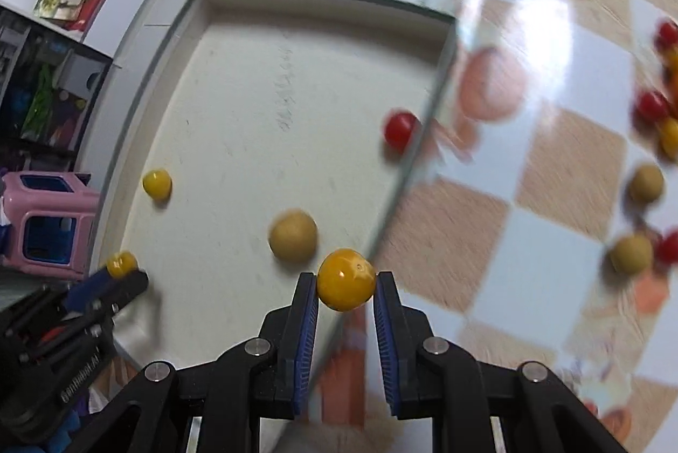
Please give distance of the yellow tomato at (347, 278) from the red cherry tomato at (401, 124). Roughly is fine.
~94 millimeters
Width of the yellow tomato at (347, 278) please. Roughly is fine.
~21 millimeters
